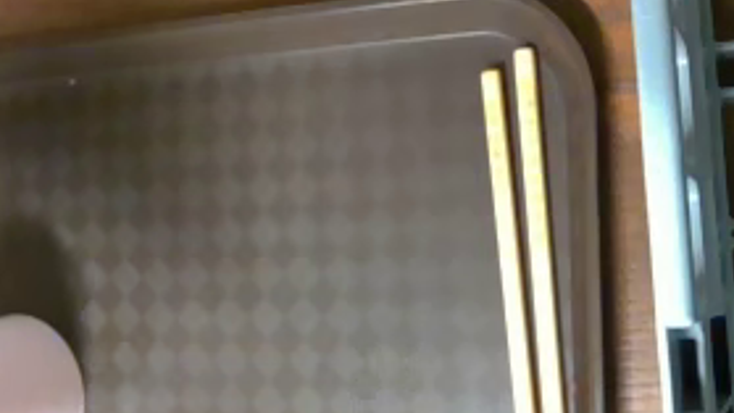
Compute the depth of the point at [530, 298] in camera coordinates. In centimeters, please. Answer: It's roughly 31.0 centimeters from the lens.
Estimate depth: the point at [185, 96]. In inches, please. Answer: I'd estimate 15.2 inches.
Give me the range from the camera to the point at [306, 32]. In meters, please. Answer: 0.360 meters or so.
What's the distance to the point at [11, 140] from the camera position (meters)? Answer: About 0.428 meters from the camera.
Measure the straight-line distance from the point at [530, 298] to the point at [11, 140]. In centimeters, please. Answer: 26.0 centimeters
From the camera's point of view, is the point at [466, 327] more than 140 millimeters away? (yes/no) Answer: Yes.
